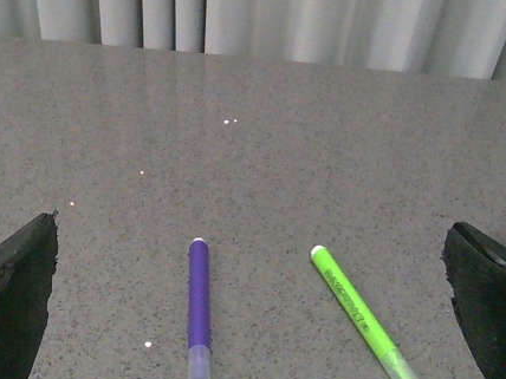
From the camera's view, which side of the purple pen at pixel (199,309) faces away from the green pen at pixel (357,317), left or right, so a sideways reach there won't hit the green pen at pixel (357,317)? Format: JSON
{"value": "left"}
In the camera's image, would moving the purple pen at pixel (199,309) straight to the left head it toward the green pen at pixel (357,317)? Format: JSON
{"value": "no"}
